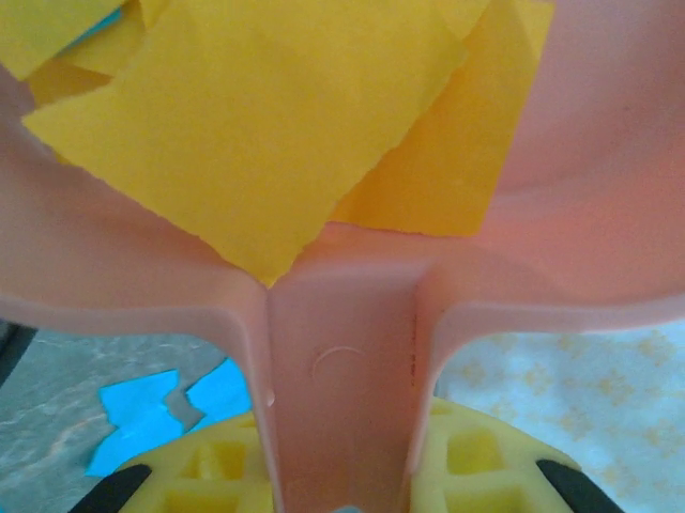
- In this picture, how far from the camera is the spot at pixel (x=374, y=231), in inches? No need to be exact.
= 3
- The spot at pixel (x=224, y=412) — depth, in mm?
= 415
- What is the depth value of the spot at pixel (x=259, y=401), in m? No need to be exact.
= 0.06
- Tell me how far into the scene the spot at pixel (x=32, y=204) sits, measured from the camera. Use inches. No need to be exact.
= 3
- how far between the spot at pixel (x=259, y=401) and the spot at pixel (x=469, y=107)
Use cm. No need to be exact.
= 5
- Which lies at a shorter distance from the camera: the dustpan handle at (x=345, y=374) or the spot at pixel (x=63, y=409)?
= dustpan handle at (x=345, y=374)
